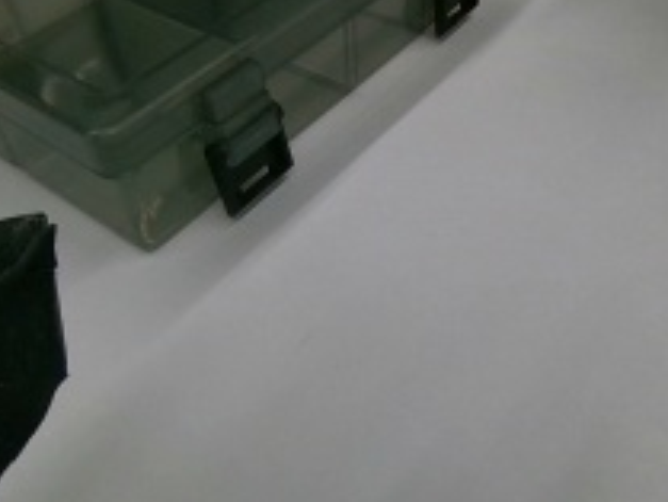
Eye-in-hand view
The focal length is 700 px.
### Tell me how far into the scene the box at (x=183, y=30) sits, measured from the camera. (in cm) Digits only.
20.4

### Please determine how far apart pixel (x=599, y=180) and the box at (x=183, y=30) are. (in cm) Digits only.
13.4

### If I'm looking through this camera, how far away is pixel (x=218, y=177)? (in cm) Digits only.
19.6

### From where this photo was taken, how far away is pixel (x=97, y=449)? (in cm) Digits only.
16.3

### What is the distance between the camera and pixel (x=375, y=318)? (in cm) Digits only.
18.3

